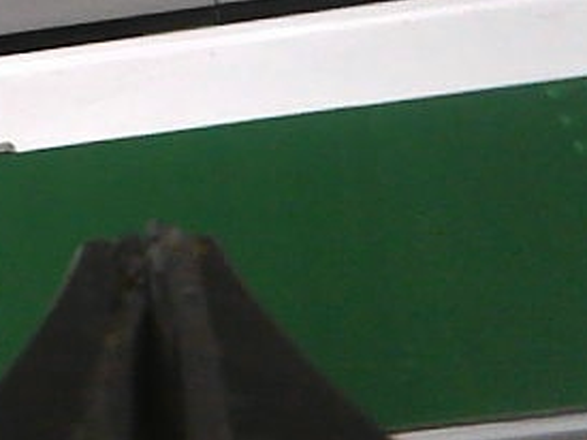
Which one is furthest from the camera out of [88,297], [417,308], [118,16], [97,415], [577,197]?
[118,16]

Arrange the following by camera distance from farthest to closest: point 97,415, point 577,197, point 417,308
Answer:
1. point 577,197
2. point 417,308
3. point 97,415

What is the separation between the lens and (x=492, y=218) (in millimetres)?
392

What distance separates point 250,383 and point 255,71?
1.612ft

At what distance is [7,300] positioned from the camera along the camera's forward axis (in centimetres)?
38.0

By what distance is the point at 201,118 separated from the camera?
1.792ft

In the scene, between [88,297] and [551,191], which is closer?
[88,297]

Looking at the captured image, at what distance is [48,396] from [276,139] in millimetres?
350

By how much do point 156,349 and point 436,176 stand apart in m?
0.31

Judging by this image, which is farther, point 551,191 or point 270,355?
point 551,191

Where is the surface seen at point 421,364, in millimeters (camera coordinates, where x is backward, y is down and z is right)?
(-351, 44, 39)

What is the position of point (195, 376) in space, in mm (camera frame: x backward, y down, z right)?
(-90, 13, -8)

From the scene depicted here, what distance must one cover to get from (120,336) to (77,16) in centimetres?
52.3

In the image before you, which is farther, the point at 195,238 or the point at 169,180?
the point at 169,180

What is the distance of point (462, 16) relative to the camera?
593 millimetres

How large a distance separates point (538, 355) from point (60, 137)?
28.6 cm

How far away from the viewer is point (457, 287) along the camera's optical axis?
0.37 meters

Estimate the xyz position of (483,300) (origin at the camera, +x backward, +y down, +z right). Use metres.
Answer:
(-0.367, 0.025, 0.061)

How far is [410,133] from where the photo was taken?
0.43m

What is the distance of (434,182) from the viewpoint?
0.41 meters

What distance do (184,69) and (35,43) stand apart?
0.10m

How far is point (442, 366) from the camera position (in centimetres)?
35.0

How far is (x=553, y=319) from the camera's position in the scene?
36.0 centimetres
